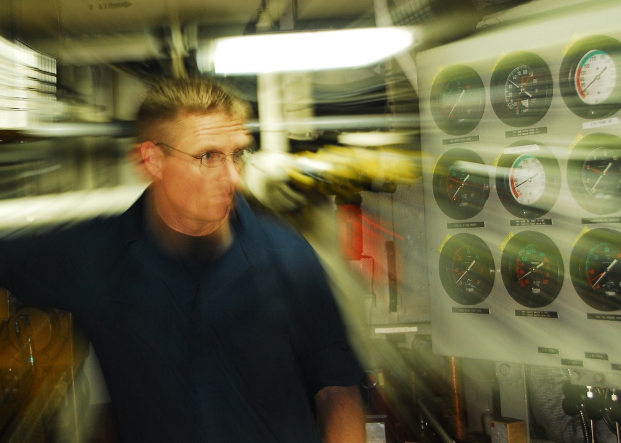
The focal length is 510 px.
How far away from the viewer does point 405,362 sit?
3.04 m

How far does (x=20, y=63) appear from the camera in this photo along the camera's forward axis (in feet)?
8.12

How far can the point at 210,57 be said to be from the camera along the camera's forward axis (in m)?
3.11

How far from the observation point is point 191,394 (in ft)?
5.52

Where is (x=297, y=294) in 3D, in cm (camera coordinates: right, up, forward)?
(-4, -25, 180)

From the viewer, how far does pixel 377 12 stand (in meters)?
2.62

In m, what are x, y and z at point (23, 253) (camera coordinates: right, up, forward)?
(-0.91, -0.10, 1.64)

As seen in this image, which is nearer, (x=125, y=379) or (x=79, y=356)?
(x=125, y=379)

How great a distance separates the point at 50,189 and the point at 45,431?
143cm

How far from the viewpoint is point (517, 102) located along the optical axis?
2293mm

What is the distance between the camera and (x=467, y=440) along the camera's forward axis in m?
2.63

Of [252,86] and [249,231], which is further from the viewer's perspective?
[252,86]

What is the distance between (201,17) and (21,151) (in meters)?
1.38

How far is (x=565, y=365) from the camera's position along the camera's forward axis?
212 cm

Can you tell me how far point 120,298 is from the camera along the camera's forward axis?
1.76m

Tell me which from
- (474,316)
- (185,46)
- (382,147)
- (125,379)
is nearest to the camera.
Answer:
(125,379)

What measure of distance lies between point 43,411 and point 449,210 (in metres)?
2.31

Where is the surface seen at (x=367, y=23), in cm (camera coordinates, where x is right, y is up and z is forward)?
(38, 134, 349)

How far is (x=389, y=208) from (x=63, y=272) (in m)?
2.00

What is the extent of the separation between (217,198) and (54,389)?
1.63m

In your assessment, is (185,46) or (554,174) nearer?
(554,174)

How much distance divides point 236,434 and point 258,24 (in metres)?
2.62

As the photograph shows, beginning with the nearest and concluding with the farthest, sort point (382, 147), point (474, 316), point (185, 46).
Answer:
point (474, 316), point (382, 147), point (185, 46)
